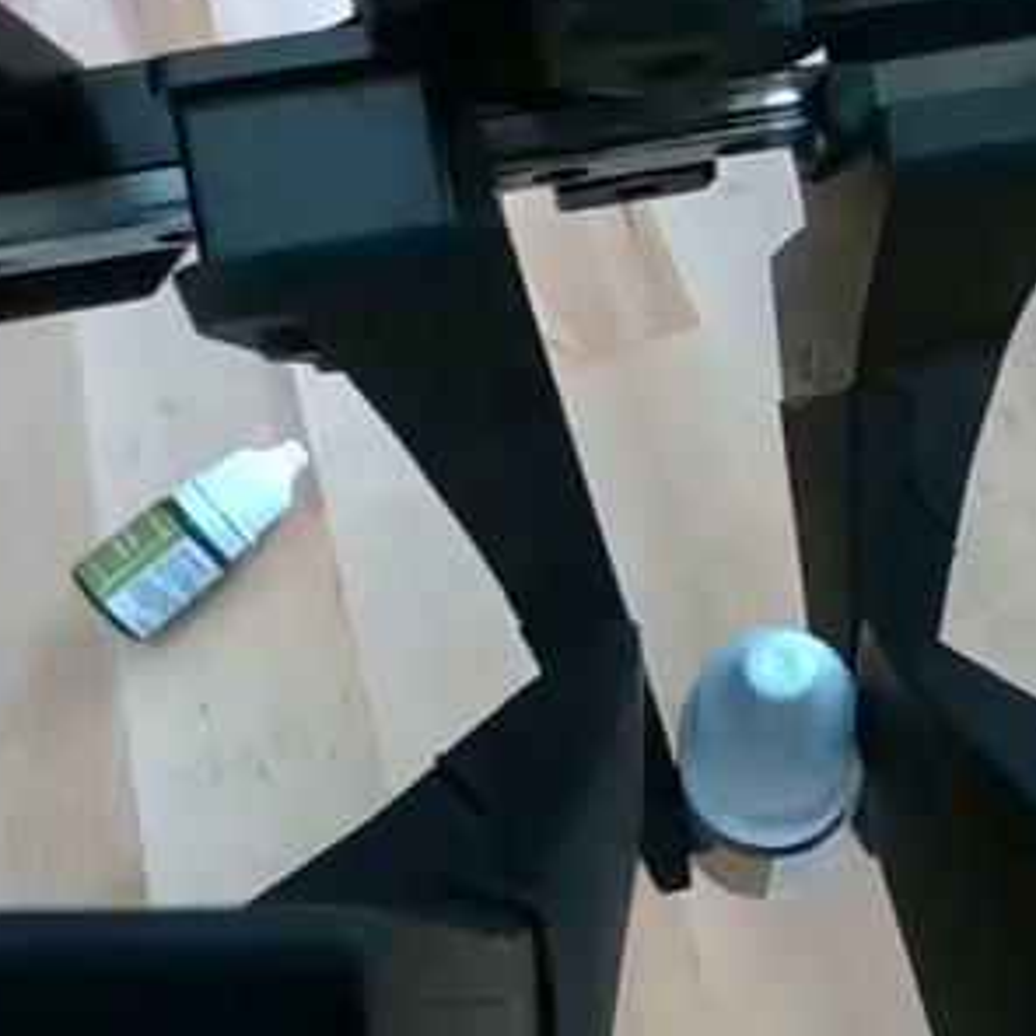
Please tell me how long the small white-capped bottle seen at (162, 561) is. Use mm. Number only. 47
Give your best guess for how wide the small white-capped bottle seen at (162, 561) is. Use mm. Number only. 17
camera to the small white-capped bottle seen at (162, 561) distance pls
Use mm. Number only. 214
